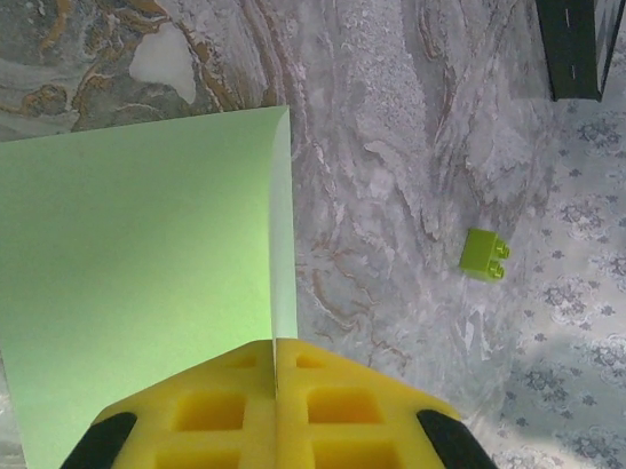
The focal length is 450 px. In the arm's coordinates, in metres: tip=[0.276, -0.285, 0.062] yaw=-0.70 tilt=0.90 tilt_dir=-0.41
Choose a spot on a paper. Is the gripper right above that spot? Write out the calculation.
Paper: pixel (128, 239)
Where the gripper would land: (143, 302)
Offset right in the image ≈ -0.003 m
Offset up in the image ≈ 0.018 m
Image right, in the arm's axes = (cos(yaw), sin(yaw)) = (cos(-0.70), sin(-0.70)) = (0.765, -0.644)
Image up, in the arm's axes = (-sin(yaw), cos(yaw)) = (0.644, 0.765)
Move = offset right · image right + offset up · image up = -0.003 · (0.765, -0.644) + 0.018 · (0.644, 0.765) = (0.009, 0.016) m
New position = tip + move = (0.276, -0.285) + (0.009, 0.016) = (0.285, -0.269) m
Distance to move = √(0.009² + 0.016²) = 0.018 m
Lined up (within 0.02 m)? 0.018 < 0.02, so yes
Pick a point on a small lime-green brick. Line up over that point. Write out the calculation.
Small lime-green brick: pixel (484, 248)
Where the gripper would land: (143, 302)
Offset right in the image ≈ 0.271 m
Offset up in the image ≈ -0.055 m (measured in the arm's xy plane; from this camera angle, the point appears above the landing spot)
Image right, in the arm's axes = (cos(yaw), sin(yaw)) = (cos(-0.70), sin(-0.70)) = (0.765, -0.644)
Image up, in the arm's axes = (-sin(yaw), cos(yaw)) = (0.644, 0.765)
Move = offset right · image right + offset up · image up = 0.271 · (0.765, -0.644) + (-0.055) · (0.644, 0.765) = (0.172, -0.217) m
New position = tip + move = (0.276, -0.285) + (0.172, -0.217) = (0.448, -0.502) m
Distance to move = √(0.172² + (-0.217)²) = 0.277 m
Lined up to begin with (within 0.02 m)? 0.277 ≥ 0.02, so no
